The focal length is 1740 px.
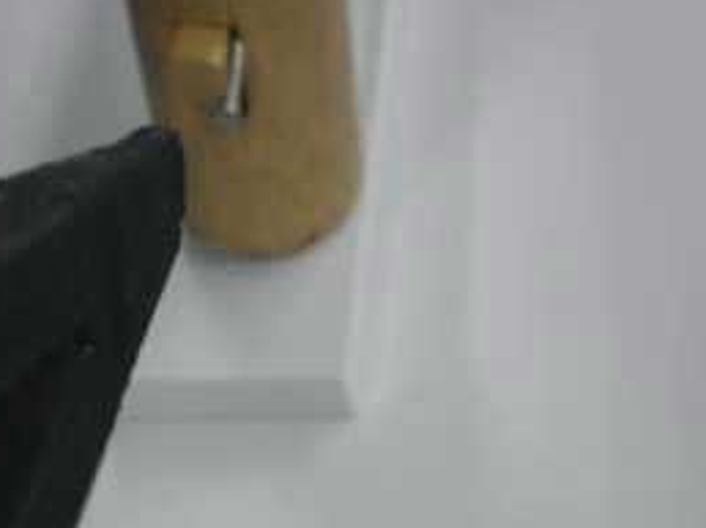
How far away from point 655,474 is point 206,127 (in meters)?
0.117

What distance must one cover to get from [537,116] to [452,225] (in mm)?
38

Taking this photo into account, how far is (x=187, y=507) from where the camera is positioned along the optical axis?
0.375 m

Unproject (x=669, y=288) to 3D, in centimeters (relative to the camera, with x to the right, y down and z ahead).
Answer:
(7.0, 0.6, 38.7)

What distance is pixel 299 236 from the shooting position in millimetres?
380

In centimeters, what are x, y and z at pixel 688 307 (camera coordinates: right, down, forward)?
(7.4, 1.0, 38.3)

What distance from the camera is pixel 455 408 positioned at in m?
0.379

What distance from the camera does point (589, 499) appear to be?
361 mm

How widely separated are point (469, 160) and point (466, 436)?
0.075m

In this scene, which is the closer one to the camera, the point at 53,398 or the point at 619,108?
the point at 53,398

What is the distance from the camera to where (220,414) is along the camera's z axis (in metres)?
0.384

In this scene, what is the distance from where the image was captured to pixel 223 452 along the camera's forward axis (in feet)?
1.252

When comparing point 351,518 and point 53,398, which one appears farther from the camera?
point 351,518

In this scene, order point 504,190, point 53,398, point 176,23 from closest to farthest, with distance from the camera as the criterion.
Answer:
1. point 53,398
2. point 176,23
3. point 504,190

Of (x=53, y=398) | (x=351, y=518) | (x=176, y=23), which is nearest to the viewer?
(x=53, y=398)

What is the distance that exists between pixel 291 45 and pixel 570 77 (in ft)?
0.384

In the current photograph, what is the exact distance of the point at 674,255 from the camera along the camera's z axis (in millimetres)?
392

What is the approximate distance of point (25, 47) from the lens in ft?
1.515

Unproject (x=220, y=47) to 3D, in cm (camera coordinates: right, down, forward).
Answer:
(-2.4, -4.0, 31.9)

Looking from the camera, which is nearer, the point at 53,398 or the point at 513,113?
the point at 53,398

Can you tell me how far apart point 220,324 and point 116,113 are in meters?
0.087

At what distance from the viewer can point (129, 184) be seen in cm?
15.0

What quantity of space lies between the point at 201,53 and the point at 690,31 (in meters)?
0.159
